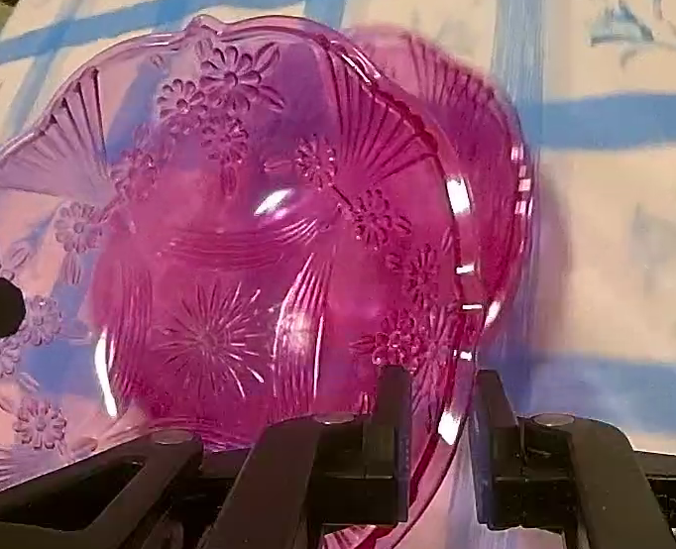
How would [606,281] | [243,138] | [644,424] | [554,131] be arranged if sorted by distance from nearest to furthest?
[243,138] < [644,424] < [606,281] < [554,131]

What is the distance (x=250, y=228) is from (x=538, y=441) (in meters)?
0.123

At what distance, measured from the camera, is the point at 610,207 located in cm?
27.2

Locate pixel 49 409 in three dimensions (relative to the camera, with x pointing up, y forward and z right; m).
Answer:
(-0.039, 0.199, -0.083)

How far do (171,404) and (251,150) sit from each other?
0.074 m

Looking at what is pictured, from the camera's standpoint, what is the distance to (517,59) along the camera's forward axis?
1.053 feet

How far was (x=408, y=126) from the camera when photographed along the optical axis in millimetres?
173

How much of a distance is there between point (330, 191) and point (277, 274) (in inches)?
1.06

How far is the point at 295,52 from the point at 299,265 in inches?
2.19

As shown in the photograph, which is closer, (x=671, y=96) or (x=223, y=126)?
(x=223, y=126)

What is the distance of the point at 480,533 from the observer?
0.239 m

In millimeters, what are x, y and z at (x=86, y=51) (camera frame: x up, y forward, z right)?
(145, 461, -171)

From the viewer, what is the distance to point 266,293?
0.200 m

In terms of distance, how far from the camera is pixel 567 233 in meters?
0.275

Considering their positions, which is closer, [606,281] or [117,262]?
[117,262]

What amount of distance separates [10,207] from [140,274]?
0.046m

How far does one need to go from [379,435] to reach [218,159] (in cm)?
12.5

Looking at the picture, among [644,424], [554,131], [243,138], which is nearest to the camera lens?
[243,138]

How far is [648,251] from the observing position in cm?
25.8

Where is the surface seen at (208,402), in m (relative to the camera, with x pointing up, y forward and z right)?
(-0.035, 0.200, -0.036)

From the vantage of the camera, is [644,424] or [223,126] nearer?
[223,126]

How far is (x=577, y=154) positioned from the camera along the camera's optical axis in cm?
28.8

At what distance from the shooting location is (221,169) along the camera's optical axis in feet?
0.670
